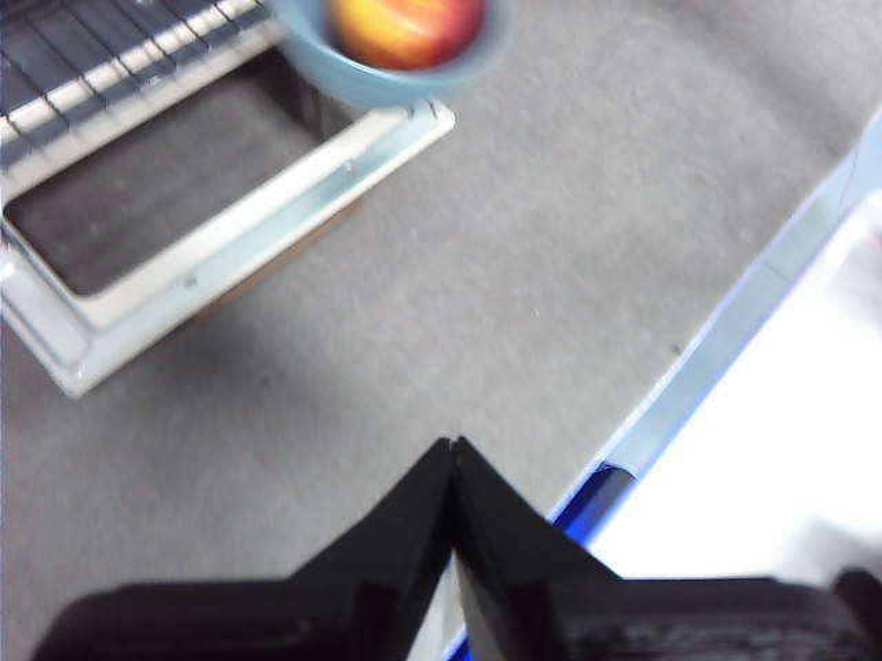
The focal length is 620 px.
Is the apple located at (x=381, y=33) on the left or right of the gripper as seen in the photo? Left
Figure out the three-component gripper-frame offset to the blue bowl located at (x=345, y=79). In inches, please. Round it. Left by 2 in; up by 3 in; forward by 9 in
How far forward, along the gripper's axis, is the apple located at (x=381, y=33) from the tips of the jaws (inches)? Round it. 10 in
